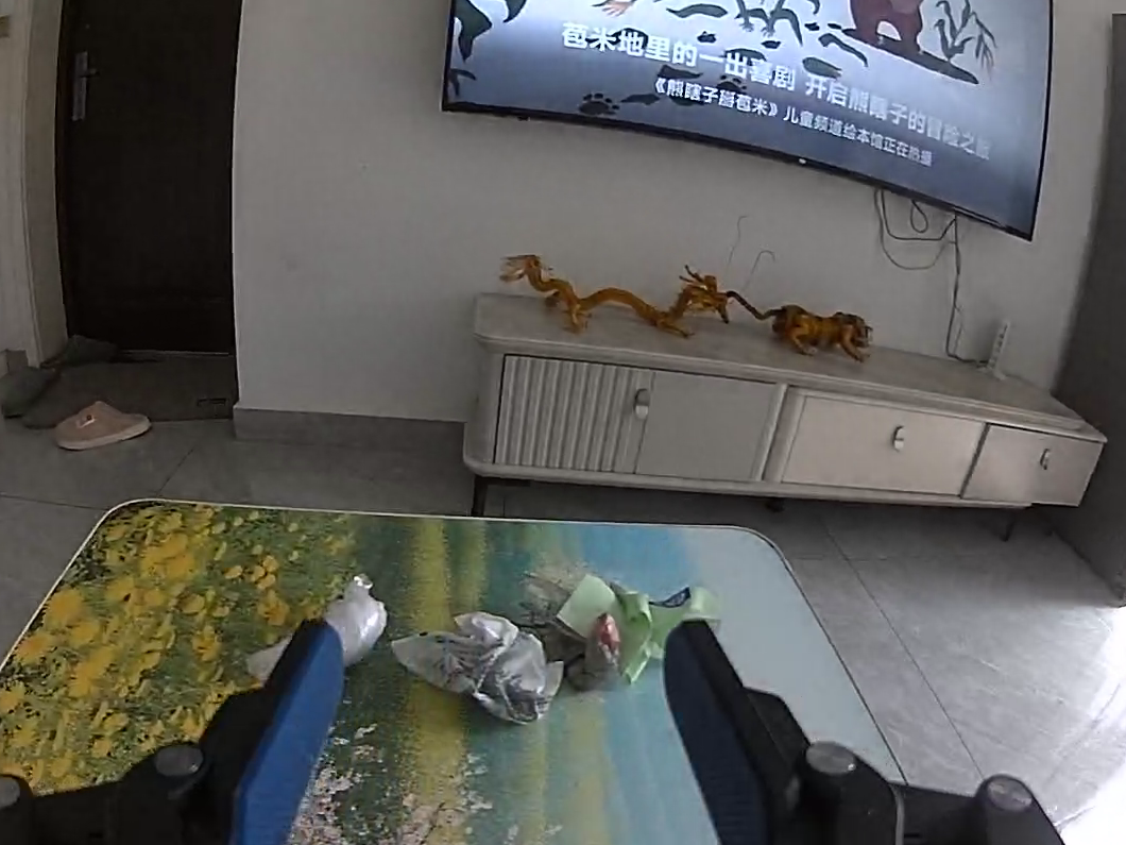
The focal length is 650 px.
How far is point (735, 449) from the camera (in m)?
1.305
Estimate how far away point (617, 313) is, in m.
1.374
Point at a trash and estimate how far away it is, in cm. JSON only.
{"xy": [492, 661], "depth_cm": 34.6}
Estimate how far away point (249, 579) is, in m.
0.447
